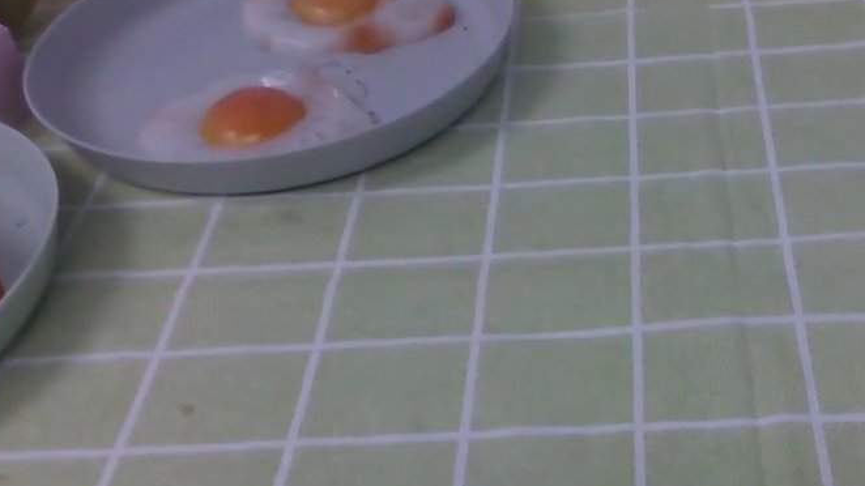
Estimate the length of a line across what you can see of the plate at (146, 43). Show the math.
Real size ~ 18.2 cm
Opposite edges: (31, 106), (514, 16)
Size in the image = sqrt((514 - 31)**2 + (106 - 16)**2) = 491 px
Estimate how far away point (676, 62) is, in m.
0.459
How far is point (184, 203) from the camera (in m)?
0.414
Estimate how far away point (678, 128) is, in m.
0.425
